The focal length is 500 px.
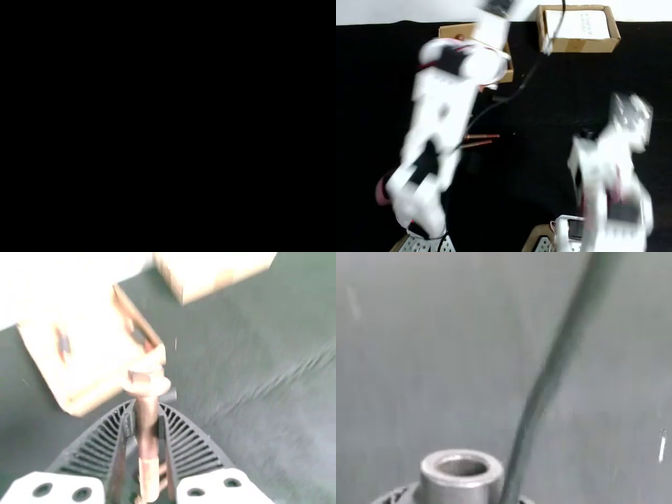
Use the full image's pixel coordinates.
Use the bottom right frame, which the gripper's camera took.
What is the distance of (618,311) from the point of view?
0.37 metres

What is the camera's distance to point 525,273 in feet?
1.30

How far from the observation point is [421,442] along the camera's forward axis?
1.053ft

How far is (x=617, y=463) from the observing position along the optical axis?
0.31 metres

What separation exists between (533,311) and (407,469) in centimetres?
15.0

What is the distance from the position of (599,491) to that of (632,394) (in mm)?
71

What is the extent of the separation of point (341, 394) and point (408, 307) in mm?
87

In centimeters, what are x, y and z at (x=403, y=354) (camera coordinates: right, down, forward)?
(-7.2, -1.7, 36.1)

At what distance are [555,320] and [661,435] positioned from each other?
112 millimetres

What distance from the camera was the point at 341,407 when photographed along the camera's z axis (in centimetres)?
33.7

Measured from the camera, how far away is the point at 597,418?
0.33 meters

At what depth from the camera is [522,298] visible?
38.4 centimetres

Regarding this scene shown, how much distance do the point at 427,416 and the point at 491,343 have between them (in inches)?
2.84

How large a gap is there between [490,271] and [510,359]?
3.36 inches

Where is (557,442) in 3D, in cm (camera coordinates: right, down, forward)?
(3.4, 4.1, 31.9)

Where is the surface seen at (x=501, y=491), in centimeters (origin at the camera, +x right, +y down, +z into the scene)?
(-0.1, 2.7, 12.0)

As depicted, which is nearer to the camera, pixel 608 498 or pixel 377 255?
pixel 608 498

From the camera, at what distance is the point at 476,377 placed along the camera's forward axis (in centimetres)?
34.8

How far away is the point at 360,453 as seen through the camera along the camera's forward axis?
0.32 metres
